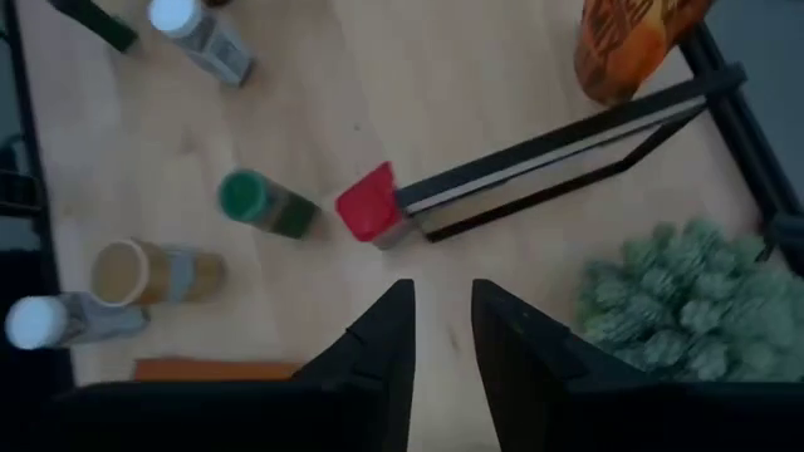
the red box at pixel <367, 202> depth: 33.9 centimetres
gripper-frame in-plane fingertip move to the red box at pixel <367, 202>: left: 4.3 centimetres, down: 4.5 centimetres
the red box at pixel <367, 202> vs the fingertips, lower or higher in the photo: higher
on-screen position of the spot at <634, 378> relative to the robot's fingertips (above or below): below
